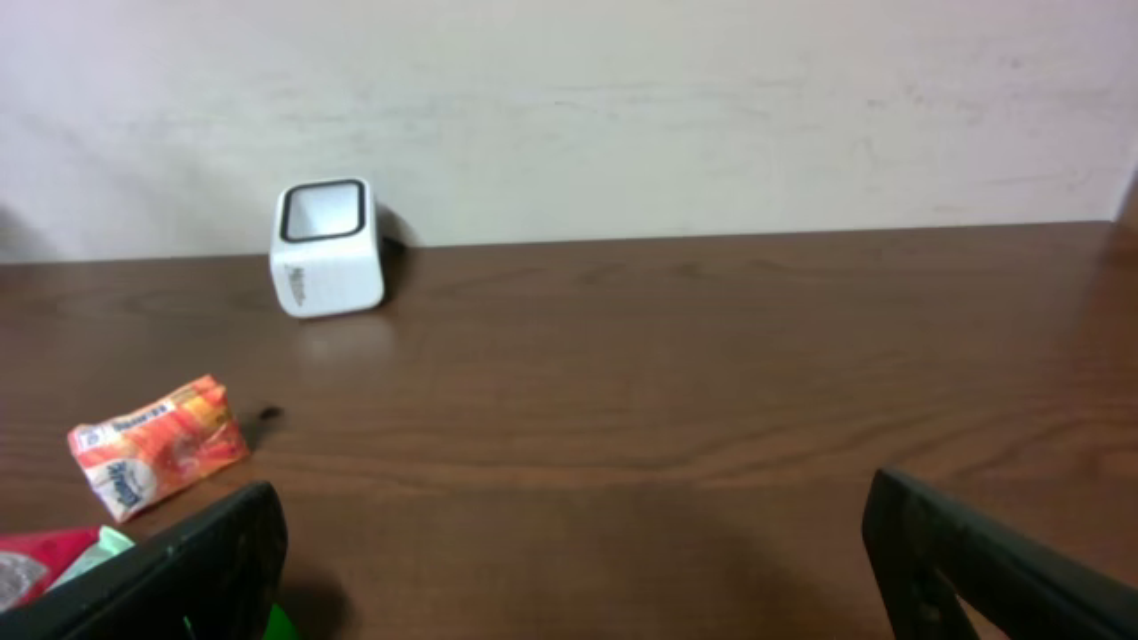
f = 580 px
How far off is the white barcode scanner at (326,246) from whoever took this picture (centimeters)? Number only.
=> 47.2
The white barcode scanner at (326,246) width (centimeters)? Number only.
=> 8.7
